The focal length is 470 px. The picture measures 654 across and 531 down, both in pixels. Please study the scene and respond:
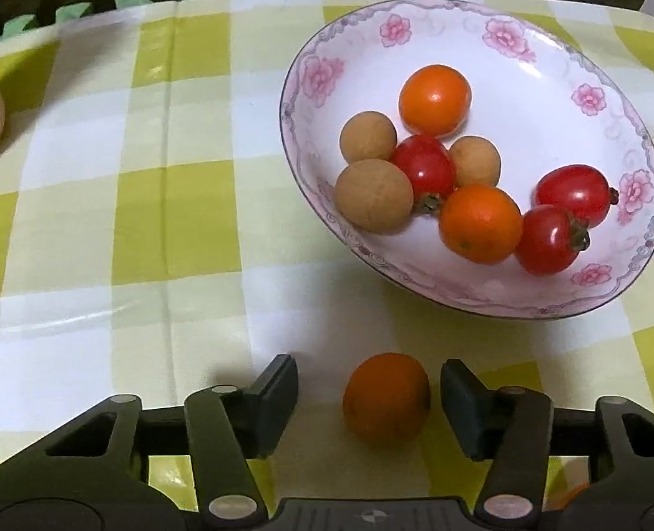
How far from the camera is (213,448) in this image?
8.0cm

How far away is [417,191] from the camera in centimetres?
17.7

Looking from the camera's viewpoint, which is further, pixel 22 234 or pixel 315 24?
pixel 315 24

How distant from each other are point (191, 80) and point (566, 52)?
20.5cm

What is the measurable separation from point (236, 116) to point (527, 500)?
8.11 inches

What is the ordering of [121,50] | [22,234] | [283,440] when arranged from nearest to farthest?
[283,440] → [22,234] → [121,50]

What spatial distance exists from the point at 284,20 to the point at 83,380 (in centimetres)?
21.9

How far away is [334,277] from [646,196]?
15.0cm

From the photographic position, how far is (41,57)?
229mm

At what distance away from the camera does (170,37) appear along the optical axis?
239mm

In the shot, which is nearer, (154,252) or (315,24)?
(154,252)

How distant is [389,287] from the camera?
0.19 metres

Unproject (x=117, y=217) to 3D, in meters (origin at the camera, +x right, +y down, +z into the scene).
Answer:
(-0.092, -0.021, 0.190)

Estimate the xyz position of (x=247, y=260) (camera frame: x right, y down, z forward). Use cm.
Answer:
(-3.2, -0.2, 18.7)

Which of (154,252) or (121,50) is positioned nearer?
(154,252)

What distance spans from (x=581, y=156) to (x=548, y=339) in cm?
10.2

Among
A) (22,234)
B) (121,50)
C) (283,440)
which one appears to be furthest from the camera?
(121,50)

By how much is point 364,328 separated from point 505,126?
0.422 feet

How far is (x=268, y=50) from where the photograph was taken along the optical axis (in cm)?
23.9

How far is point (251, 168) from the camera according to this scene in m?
0.21

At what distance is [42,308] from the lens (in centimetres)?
16.9

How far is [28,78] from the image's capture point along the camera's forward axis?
0.22 metres

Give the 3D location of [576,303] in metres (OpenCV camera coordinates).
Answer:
(0.091, 0.014, 0.153)
